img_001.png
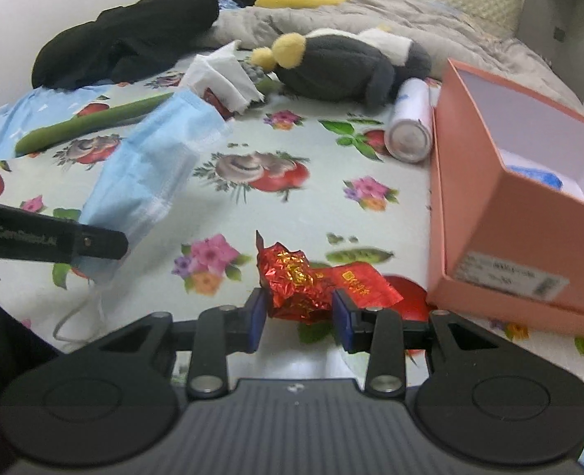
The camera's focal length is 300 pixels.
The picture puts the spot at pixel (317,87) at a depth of 41.0 cm.
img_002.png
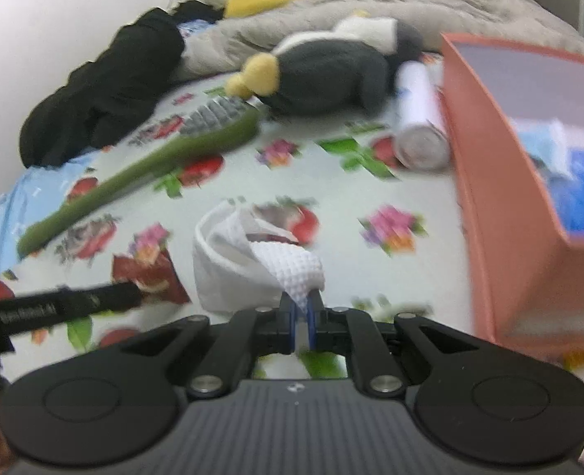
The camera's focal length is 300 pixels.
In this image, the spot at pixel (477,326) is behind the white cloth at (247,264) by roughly 2.3 cm.
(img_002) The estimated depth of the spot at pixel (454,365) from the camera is 5.9 cm.
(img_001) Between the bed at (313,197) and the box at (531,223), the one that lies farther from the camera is the bed.
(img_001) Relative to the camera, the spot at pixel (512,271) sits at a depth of 16.4 cm.
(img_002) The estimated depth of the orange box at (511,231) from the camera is 13.3 cm.
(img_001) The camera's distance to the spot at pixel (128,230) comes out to 18.8 cm.
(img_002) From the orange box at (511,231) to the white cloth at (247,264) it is 14.0 cm.
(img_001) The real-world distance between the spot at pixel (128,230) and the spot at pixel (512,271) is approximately 26.0 cm.
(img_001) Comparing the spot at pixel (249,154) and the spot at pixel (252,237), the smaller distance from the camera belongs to the spot at pixel (252,237).
